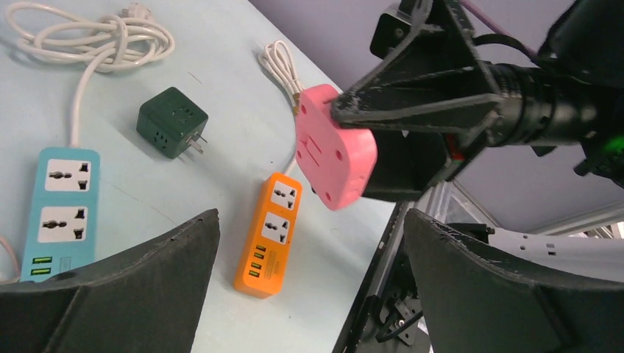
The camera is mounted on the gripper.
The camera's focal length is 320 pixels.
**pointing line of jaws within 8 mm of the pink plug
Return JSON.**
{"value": false}

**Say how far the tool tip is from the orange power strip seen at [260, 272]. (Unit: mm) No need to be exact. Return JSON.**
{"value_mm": 237}

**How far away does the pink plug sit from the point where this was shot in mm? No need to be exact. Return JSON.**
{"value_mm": 156}

